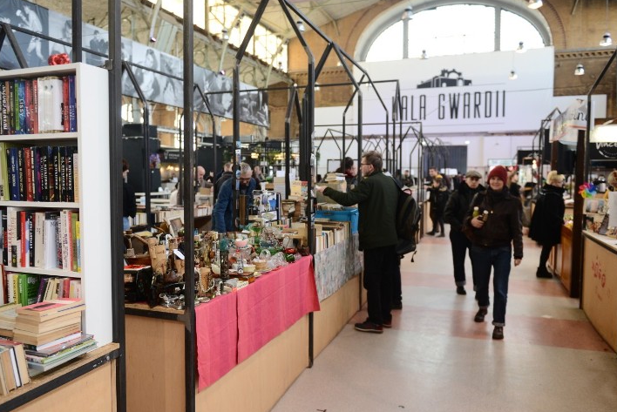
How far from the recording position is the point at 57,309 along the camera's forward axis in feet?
5.77

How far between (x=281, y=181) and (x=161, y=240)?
3.55 meters

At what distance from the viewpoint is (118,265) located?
201cm

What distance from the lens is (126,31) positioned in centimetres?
1408

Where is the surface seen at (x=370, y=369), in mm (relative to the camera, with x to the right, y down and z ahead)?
(467, 1231, 3907)

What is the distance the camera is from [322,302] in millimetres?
4280

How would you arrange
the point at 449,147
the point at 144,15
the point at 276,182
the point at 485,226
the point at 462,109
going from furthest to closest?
the point at 449,147, the point at 462,109, the point at 144,15, the point at 276,182, the point at 485,226

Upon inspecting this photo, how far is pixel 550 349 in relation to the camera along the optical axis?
441cm

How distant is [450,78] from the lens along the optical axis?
55.9 ft

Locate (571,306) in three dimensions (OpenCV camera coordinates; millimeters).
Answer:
(2932, 1119, 5865)

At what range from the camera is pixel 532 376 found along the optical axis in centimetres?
382

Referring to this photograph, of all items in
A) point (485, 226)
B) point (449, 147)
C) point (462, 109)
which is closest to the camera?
point (485, 226)

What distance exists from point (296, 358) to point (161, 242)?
146 cm

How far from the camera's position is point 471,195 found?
5.79 metres

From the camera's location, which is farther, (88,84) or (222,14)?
(222,14)

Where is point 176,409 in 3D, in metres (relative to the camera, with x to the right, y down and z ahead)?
(-0.61, 0.94, 2.37)

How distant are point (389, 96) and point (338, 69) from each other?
24.9 feet

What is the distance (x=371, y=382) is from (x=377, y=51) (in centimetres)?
2061

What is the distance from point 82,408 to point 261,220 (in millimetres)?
2228

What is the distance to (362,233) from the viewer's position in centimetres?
467

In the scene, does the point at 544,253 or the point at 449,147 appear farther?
the point at 449,147

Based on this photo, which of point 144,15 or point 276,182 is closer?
point 276,182

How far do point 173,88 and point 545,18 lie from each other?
16.6 metres
